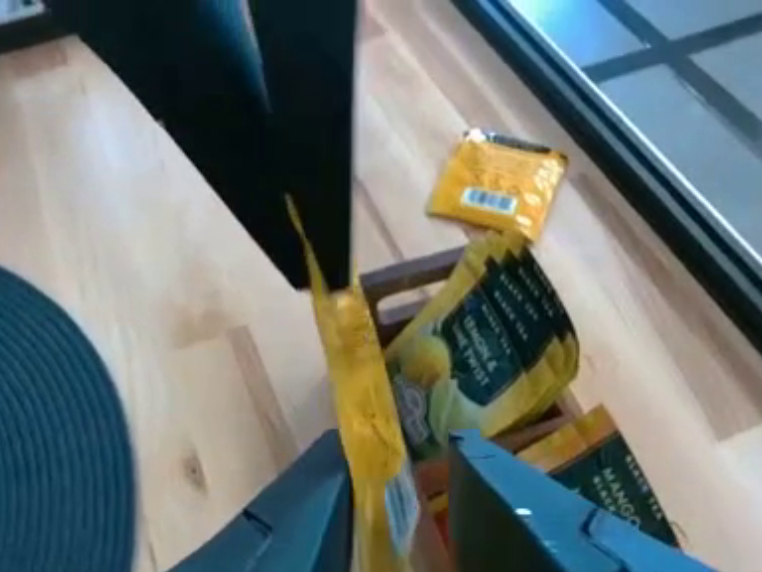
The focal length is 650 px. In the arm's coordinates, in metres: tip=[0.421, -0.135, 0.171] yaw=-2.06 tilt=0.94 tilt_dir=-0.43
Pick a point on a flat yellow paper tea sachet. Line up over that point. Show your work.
Flat yellow paper tea sachet: pixel (366, 408)
Going straight down, the gripper lands at: (411, 463)
Gap right in the picture ≈ -0.007 m
Gap up in the picture ≈ 0.007 m
Picture right, in the arm's axes = (cos(yaw), sin(yaw)) = (cos(-2.06), sin(-2.06)) = (-0.470, -0.883)
Picture up, in the arm's axes = (-sin(yaw), cos(yaw)) = (0.883, -0.470)
Move = gap right × picture right + gap up × picture up = -0.007 × (-0.470, -0.883) + 0.007 × (0.883, -0.470) = (0.009, 0.003) m
New position = tip + move = (0.421, -0.135) + (0.009, 0.003) = (0.430, -0.132) m
Length of the move = √(0.009² + 0.003²) = 0.009 m
Lined up before the move (within 0.02 m)? 0.009 < 0.02, so yes
